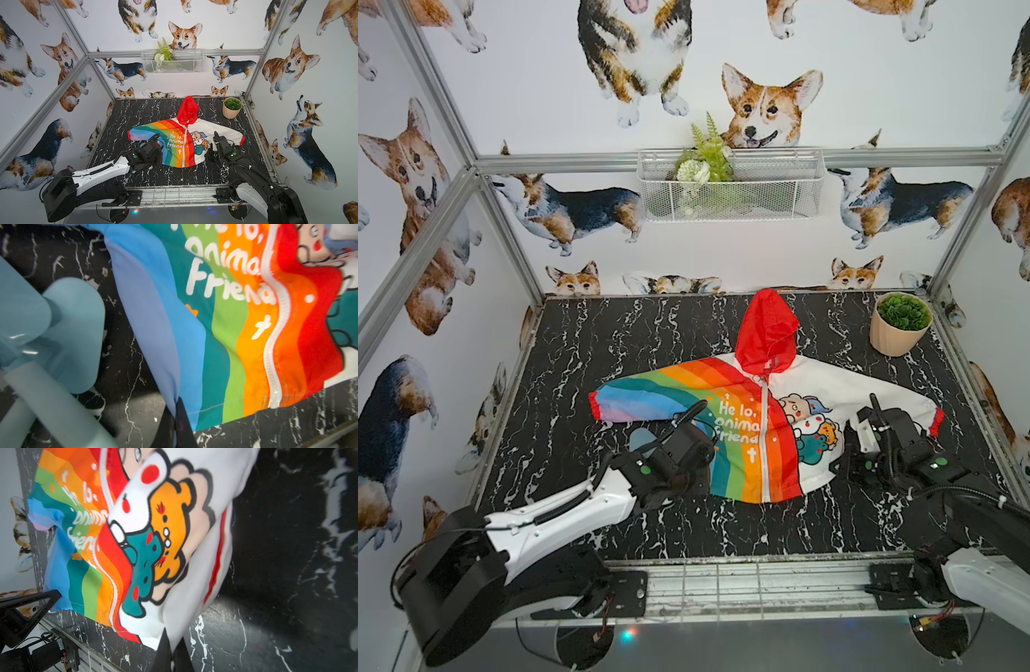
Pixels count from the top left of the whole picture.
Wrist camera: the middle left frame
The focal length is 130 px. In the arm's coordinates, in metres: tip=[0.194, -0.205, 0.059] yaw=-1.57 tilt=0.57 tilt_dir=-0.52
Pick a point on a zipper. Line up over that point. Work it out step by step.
Zipper: at (273, 339)
Where the gripper would land: (163, 382)
Error right in the picture ≈ 0.136 m
Error up in the picture ≈ 0.045 m
Picture right, in the arm's axes = (cos(yaw), sin(yaw)) = (cos(-1.57), sin(-1.57)) = (0.001, -1.000)
Picture up, in the arm's axes = (-sin(yaw), cos(yaw)) = (1.000, 0.001)
Move = error right · picture right + error up · picture up = 0.136 · (0.001, -1.000) + 0.045 · (1.000, 0.001) = (0.045, -0.136) m
Goal = tip + move = (0.194, -0.205) + (0.045, -0.136) = (0.239, -0.341) m
Length of the move = √(0.045² + (-0.136)²) = 0.143 m
Lined up before moving (within 0.02 m)? 0.143 ≥ 0.02, so no
